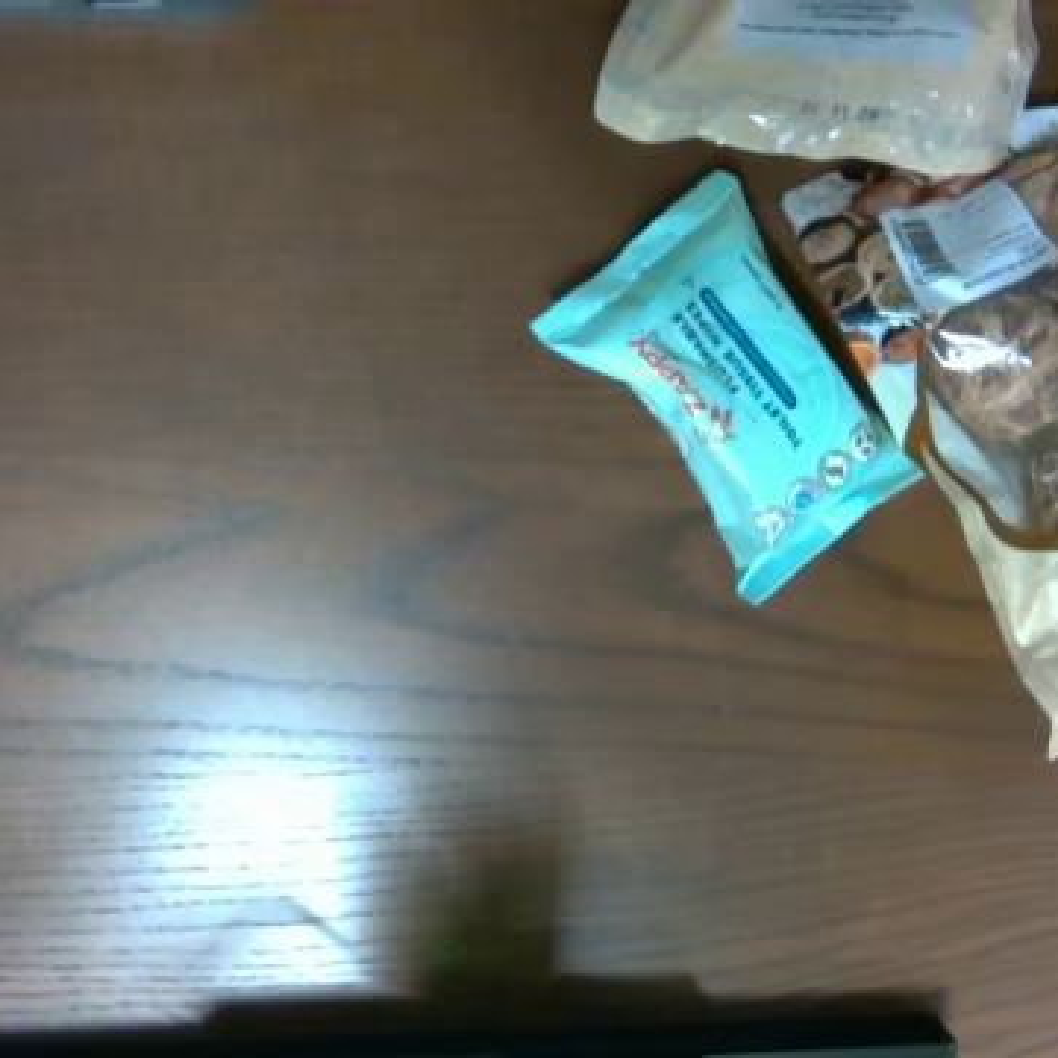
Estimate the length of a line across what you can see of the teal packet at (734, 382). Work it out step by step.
Physical span ≈ 12.4 cm
Endpoints: (628, 247), (849, 528)
Apparent span = √((849 - 628)² + (528 - 247)²) = 357 px
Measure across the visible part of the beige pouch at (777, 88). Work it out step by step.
Physical span ≈ 13.9 cm
Endpoints: (598, 88), (1024, 88)
Apparent span = 1024 - 598 = 426 px
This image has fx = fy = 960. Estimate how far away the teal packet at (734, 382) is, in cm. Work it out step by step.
Distance = focal length × physical span / apparent span = 960 × 12.4 / 357 = 33.3 cm
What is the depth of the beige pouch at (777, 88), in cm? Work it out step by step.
Distance = focal length × physical span / apparent span = 960 × 13.9 / 426 = 31.3 cm
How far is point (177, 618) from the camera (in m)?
0.346
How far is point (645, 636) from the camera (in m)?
0.361
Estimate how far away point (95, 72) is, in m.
0.321
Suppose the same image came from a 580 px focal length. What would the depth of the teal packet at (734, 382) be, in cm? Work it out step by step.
Distance = focal length × physical span / apparent span = 580 × 12.4 / 357 = 20.1 cm
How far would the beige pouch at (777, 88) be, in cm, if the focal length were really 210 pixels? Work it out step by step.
Distance = focal length × physical span / apparent span = 210 × 13.9 / 426 = 6.9 cm
